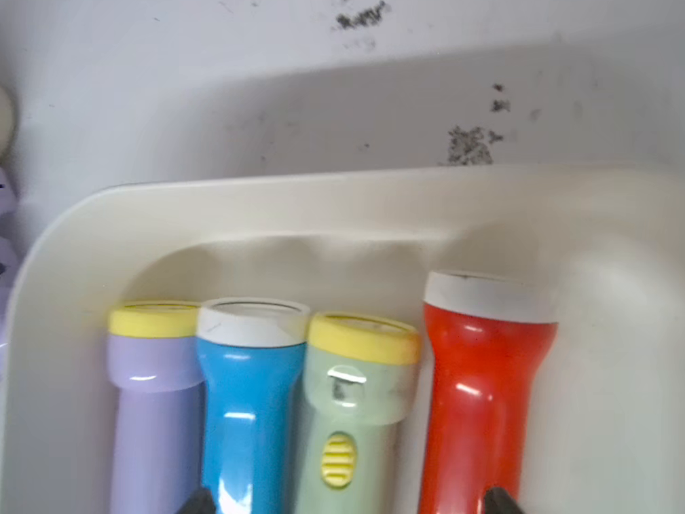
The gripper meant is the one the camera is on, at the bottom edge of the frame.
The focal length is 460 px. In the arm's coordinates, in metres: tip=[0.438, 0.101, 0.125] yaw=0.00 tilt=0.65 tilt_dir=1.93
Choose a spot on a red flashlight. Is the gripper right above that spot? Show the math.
Red flashlight: at (491, 322)
Going straight down, the gripper lands at: (417, 413)
Error right in the image: about 0.030 m
Error up in the image: about 0.036 m
Image right, in the arm's axes = (cos(yaw), sin(yaw)) = (cos(0.00), sin(0.00)) = (1.000, 0.000)
Image up, in the arm's axes = (-sin(yaw), cos(yaw)) = (0.000, 1.000)
Move = error right * image right + error up * image up = 0.030 * (1.000, 0.000) + 0.036 * (0.000, 1.000) = (0.030, 0.036) m
Goal = tip + move = (0.438, 0.101) + (0.030, 0.036) = (0.468, 0.137) m
Length of the move = sqrt(0.030^2 + 0.036^2) = 0.047 m
Lined up (within 0.02 m)? 0.047 >= 0.02, so no
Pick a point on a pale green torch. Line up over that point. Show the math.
Pale green torch: at (364, 350)
Going straight down, the gripper lands at: (417, 413)
Error right in the image: about -0.013 m
Error up in the image: about 0.027 m
Image right, in the arm's axes = (cos(yaw), sin(yaw)) = (cos(0.00), sin(0.00)) = (1.000, 0.000)
Image up, in the arm's axes = (-sin(yaw), cos(yaw)) = (0.000, 1.000)
Move = error right * image right + error up * image up = -0.013 * (1.000, 0.000) + 0.027 * (0.000, 1.000) = (-0.013, 0.027) m
Goal = tip + move = (0.438, 0.101) + (-0.013, 0.027) = (0.425, 0.128) m
Length of the move = sqrt((-0.013)^2 + 0.027^2) = 0.030 m
Lined up before the move (within 0.02 m)? 0.030 >= 0.02, so no
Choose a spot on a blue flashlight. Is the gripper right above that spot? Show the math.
Blue flashlight: at (251, 333)
Going straight down, the gripper lands at: (417, 413)
Error right in the image: about -0.057 m
Error up in the image: about 0.032 m
Image right, in the arm's axes = (cos(yaw), sin(yaw)) = (cos(0.00), sin(0.00)) = (1.000, 0.000)
Image up, in the arm's axes = (-sin(yaw), cos(yaw)) = (0.000, 1.000)
Move = error right * image right + error up * image up = -0.057 * (1.000, 0.000) + 0.032 * (0.000, 1.000) = (-0.057, 0.032) m
Goal = tip + move = (0.438, 0.101) + (-0.057, 0.032) = (0.381, 0.133) m
Length of the move = sqrt((-0.057)^2 + 0.032^2) = 0.065 m
Lined up (within 0.02 m)? 0.065 >= 0.02, so no
